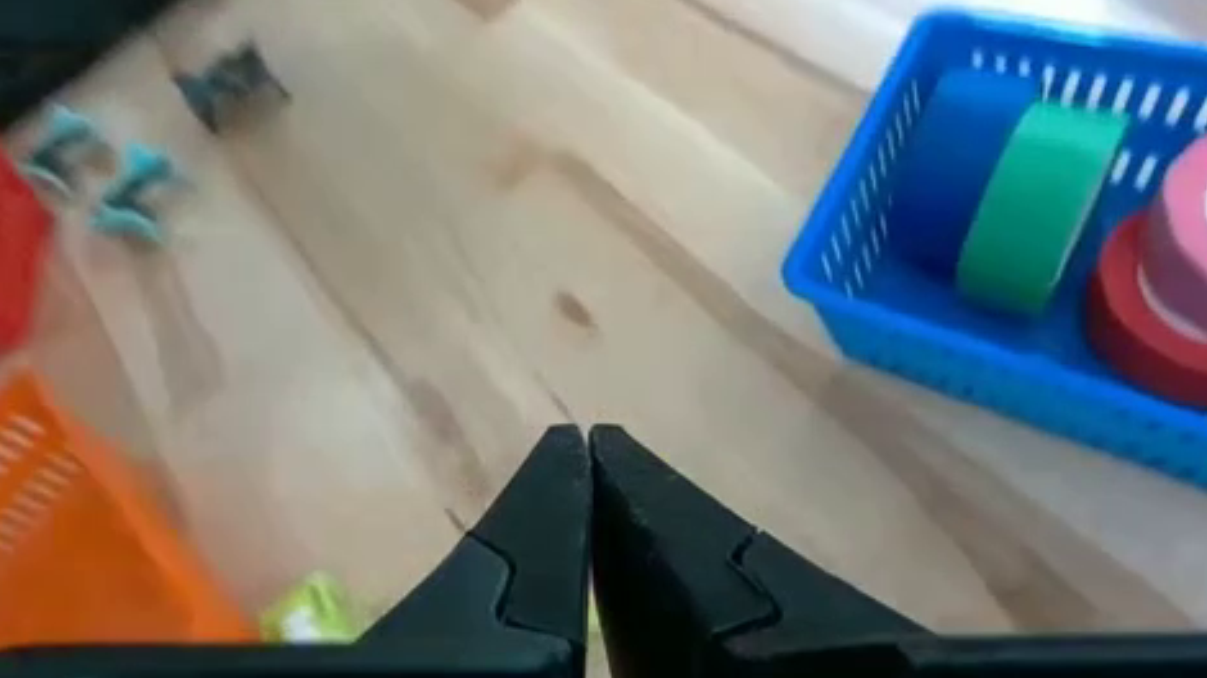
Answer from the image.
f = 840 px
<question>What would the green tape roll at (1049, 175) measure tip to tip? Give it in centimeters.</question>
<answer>5.9 cm</answer>
